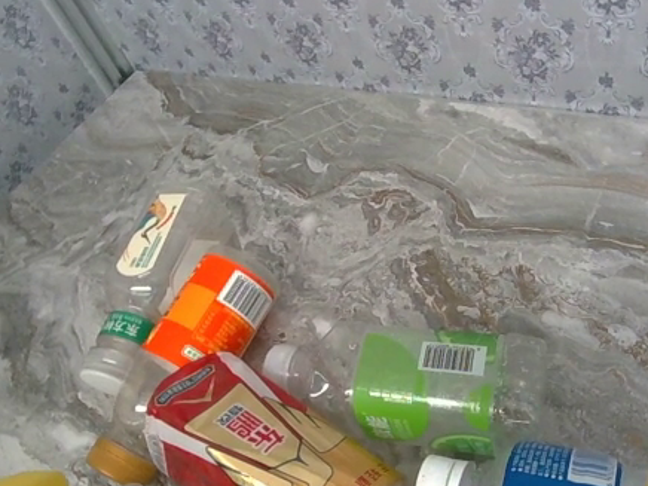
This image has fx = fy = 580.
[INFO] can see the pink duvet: False
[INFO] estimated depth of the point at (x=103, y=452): 34.2 cm
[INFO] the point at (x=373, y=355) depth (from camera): 30.9 cm
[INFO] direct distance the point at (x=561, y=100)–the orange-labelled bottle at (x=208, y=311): 34.5 cm
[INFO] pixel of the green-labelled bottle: (x=424, y=390)
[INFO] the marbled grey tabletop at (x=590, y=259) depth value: 37.4 cm
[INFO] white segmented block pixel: No white segmented block in view
